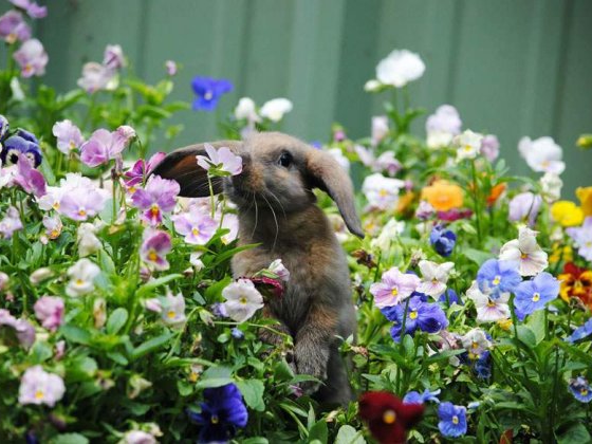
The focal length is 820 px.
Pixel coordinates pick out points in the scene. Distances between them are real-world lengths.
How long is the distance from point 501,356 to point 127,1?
3244mm

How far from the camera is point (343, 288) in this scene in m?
2.34

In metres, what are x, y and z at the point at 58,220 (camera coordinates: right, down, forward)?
(-0.59, 0.00, 2.04)

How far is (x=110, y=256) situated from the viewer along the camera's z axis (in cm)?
201

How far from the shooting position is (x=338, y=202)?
2.23m

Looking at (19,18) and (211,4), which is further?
(211,4)

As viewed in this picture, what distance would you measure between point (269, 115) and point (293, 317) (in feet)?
5.48

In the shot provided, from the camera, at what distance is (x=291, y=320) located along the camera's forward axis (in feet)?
7.62

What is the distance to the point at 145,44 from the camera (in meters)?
4.64

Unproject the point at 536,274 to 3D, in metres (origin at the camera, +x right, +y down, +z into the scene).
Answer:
(0.62, 0.13, 2.12)

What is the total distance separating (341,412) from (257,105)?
2.87 metres

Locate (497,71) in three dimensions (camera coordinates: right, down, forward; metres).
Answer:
(1.18, -0.88, 4.82)

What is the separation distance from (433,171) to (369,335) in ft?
2.74

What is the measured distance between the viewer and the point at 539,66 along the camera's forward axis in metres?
4.76

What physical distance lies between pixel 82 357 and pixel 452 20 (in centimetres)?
372

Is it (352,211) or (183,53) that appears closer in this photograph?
(352,211)

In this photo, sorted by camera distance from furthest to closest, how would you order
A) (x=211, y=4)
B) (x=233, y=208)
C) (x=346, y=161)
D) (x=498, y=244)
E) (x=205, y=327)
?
1. (x=211, y=4)
2. (x=346, y=161)
3. (x=498, y=244)
4. (x=233, y=208)
5. (x=205, y=327)

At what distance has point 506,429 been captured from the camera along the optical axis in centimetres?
203

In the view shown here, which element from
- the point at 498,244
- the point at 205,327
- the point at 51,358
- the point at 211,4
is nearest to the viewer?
the point at 51,358

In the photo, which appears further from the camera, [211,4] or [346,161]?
[211,4]

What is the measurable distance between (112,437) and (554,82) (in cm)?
388

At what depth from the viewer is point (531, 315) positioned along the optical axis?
222cm

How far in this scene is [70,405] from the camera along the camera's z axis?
5.28ft
